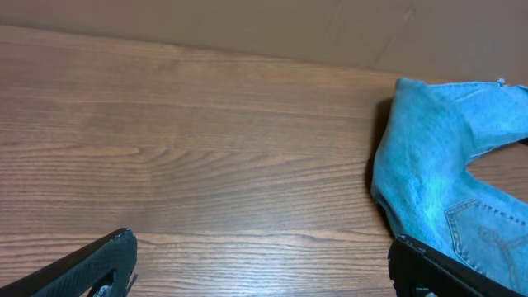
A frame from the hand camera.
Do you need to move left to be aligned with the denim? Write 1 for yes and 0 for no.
0
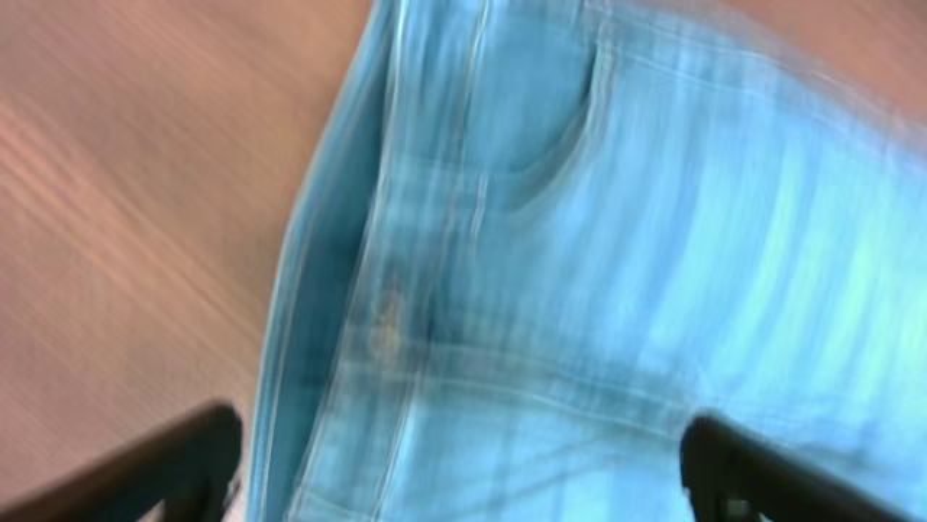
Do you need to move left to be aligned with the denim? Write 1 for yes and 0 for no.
0
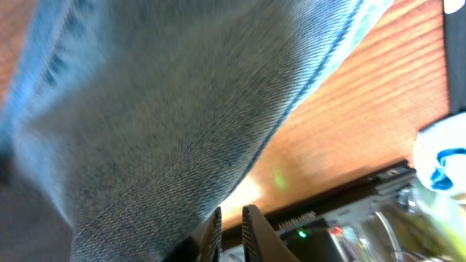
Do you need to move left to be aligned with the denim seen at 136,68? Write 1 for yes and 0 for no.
1
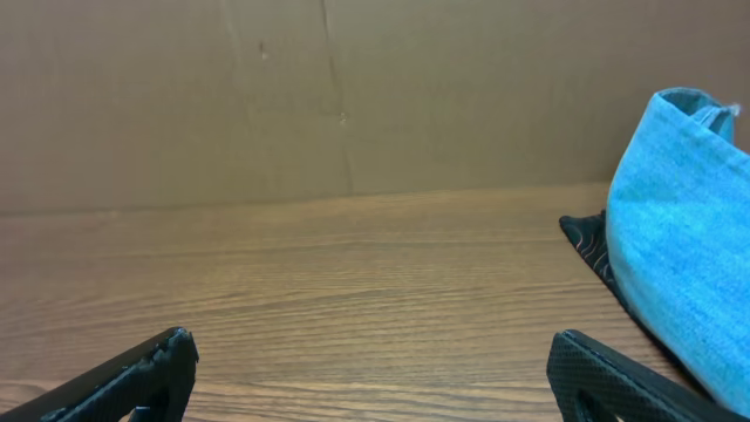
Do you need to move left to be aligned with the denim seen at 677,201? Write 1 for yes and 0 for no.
0
